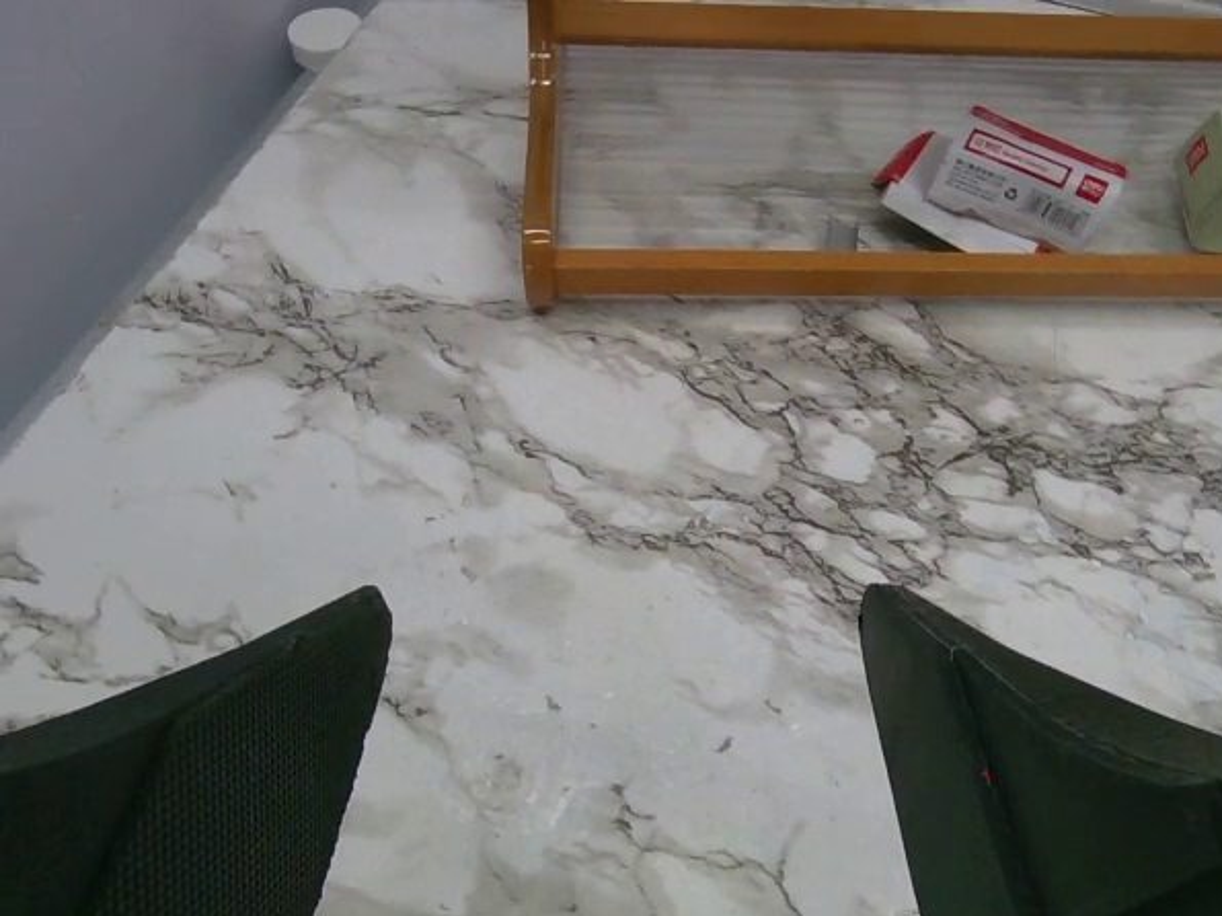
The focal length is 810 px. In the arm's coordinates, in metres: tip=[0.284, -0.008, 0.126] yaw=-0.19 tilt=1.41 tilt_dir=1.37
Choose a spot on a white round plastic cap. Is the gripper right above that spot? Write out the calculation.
White round plastic cap: at (321, 31)
Spot straight below the gripper: (621, 752)
Offset right in the picture ≈ -0.165 m
Offset up in the picture ≈ 0.370 m
Picture right, in the arm's axes = (cos(yaw), sin(yaw)) = (cos(-0.19), sin(-0.19)) = (0.982, -0.189)
Picture up, in the arm's axes = (-sin(yaw), cos(yaw)) = (0.189, 0.982)
Move = offset right * picture right + offset up * picture up = -0.165 * (0.982, -0.189) + 0.370 * (0.189, 0.982) = (-0.092, 0.395) m
Goal = tip + move = (0.284, -0.008) + (-0.092, 0.395) = (0.192, 0.387) m
Length of the move = sqrt((-0.092)^2 + 0.395^2) = 0.406 m
Lined up (within 0.02 m)? 0.406 >= 0.02, so no
